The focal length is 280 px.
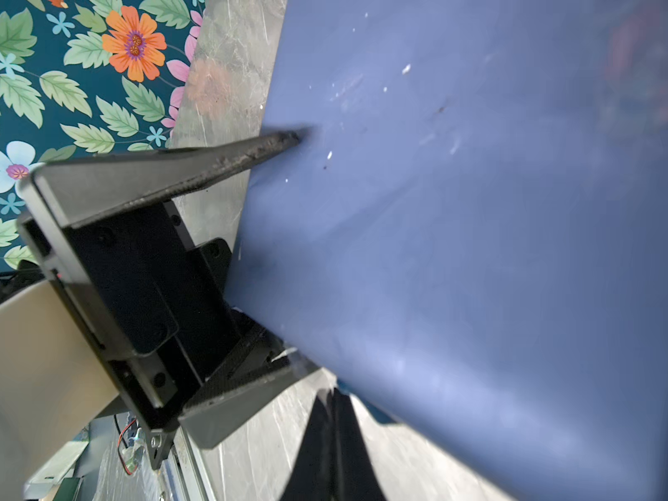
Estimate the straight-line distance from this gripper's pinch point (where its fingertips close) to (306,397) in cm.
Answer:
10.2

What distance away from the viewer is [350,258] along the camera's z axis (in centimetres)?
7.2

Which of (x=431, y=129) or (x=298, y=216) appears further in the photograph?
(x=298, y=216)

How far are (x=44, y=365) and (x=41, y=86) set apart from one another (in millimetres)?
572

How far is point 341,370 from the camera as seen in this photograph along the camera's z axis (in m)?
0.070

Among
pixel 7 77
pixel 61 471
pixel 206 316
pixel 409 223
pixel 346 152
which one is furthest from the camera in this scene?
pixel 61 471

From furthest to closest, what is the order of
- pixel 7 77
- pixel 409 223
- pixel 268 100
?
1. pixel 7 77
2. pixel 268 100
3. pixel 409 223

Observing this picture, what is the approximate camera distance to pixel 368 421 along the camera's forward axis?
0.155 metres

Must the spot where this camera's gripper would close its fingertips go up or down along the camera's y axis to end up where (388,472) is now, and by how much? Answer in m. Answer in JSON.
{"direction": "down", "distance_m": 0.056}

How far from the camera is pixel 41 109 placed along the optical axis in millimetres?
440

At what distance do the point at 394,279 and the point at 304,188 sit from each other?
0.151 feet

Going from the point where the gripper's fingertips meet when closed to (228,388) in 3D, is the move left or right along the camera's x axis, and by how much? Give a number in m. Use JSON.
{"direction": "left", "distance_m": 0.040}

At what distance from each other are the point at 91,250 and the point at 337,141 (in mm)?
94

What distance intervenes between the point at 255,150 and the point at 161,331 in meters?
0.079

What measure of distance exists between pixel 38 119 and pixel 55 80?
0.212ft

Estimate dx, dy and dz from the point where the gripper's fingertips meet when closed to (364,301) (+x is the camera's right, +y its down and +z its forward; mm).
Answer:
(9, -37, -30)

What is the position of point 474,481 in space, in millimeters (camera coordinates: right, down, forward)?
(57, 89, 118)

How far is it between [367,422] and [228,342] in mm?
85

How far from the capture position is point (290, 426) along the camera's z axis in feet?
0.638

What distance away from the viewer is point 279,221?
9.9cm

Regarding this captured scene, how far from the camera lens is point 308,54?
0.103m

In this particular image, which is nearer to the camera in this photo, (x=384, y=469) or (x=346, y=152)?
(x=346, y=152)

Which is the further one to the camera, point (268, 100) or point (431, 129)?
point (268, 100)

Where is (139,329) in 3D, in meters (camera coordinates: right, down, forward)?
(-0.075, 0.028, 0.107)

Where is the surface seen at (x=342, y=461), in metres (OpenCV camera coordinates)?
(0.002, 0.045, 0.064)

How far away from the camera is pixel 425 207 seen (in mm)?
60

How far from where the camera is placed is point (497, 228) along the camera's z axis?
0.163 feet
